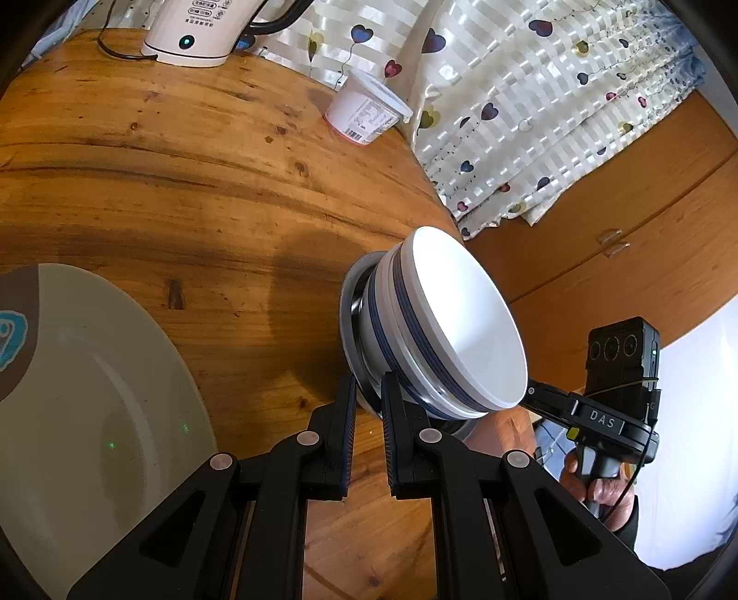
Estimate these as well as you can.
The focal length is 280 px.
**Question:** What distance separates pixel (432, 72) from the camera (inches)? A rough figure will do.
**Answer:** 16 inches

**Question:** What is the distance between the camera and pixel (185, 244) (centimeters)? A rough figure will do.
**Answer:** 14 centimeters

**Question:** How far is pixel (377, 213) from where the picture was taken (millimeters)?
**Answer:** 310 millimeters

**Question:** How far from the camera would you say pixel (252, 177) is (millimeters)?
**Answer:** 205 millimeters

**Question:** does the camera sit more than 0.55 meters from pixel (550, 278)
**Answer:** yes

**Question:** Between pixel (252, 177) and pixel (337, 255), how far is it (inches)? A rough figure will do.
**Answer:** 4 inches

